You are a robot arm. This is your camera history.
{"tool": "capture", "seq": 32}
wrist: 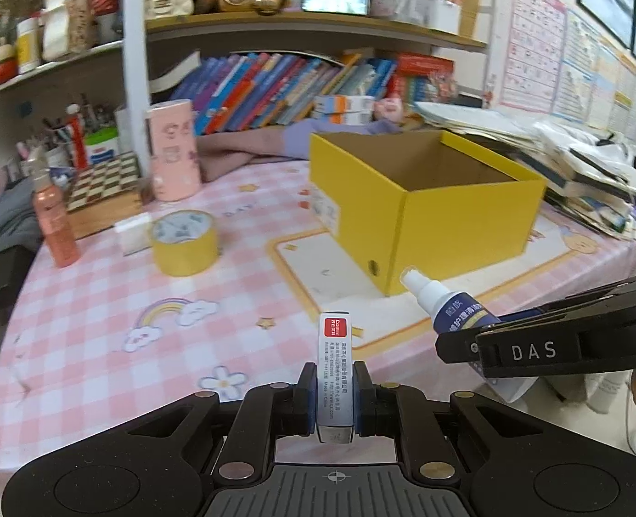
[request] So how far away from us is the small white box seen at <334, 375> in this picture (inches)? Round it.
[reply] I'd say 5 inches.
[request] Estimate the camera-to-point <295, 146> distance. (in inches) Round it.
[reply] The camera is 27 inches from point <295, 146>.
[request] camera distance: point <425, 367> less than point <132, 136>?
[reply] Yes
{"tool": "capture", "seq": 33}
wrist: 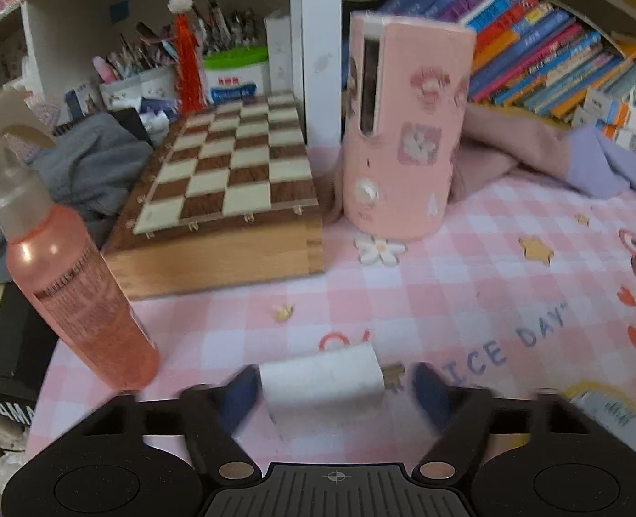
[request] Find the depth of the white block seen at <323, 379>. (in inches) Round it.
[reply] Its depth is about 5 inches.
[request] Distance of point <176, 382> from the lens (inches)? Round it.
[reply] It's 7 inches away.
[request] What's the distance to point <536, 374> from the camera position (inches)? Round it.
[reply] Somewhere near 7 inches.
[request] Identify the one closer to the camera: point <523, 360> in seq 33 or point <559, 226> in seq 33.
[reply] I'd say point <523, 360> in seq 33.
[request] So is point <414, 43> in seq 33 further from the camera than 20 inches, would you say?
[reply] No
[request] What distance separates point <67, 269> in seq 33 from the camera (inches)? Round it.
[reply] Roughly 5 inches.
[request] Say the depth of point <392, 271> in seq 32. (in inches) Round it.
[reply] Approximately 13 inches.
